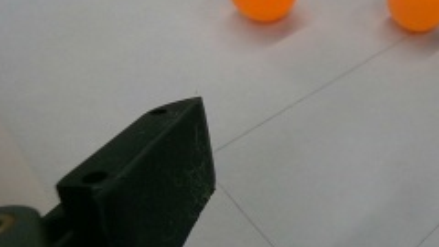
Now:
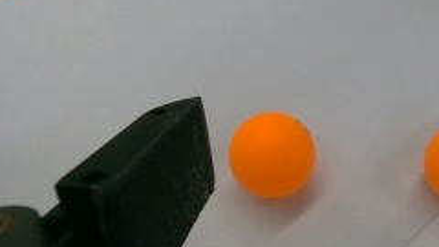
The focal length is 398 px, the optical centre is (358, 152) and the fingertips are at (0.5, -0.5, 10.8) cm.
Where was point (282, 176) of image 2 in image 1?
out of view
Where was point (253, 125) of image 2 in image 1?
out of view
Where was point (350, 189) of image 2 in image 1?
[327, 24]
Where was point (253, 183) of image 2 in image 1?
[247, 6]
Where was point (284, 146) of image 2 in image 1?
out of view
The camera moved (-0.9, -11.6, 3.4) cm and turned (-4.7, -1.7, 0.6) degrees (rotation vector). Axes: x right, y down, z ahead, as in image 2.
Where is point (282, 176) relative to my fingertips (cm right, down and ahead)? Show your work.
Match in image 1: out of view, so can't triangulate
Depth ≈ 17.3 cm
Right of the camera = (x − centre x) × depth ÷ focal length = (282 − 358) × 17.3 ÷ 398 = -3.3 cm
Down from the camera = (y − centre y) × depth ÷ focal length = (176 − 152) × 17.3 ÷ 398 = 1.0 cm
From the fingertips = (right, down, depth) − fingertips = (-3.3, 1.0, 17.3) − (0.5, -0.5, 10.8) = (-3.8, 1.5, 6.5) cm
Between the fingers? no
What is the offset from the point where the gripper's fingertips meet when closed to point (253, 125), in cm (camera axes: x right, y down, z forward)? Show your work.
Match in image 1: out of view, so can't triangulate
Depth ≈ 17.6 cm
Right of the camera = (x − centre x) × depth ÷ focal length = (253 − 358) × 17.6 ÷ 398 = -4.6 cm
Down from the camera = (y − centre y) × depth ÷ focal length = (125 − 152) × 17.6 ÷ 398 = -1.2 cm
From the fingertips = (right, down, depth) − fingertips = (-4.6, -1.2, 17.6) − (0.5, -0.5, 10.8) = (-5.1, -0.7, 6.8) cm
Between the fingers? no
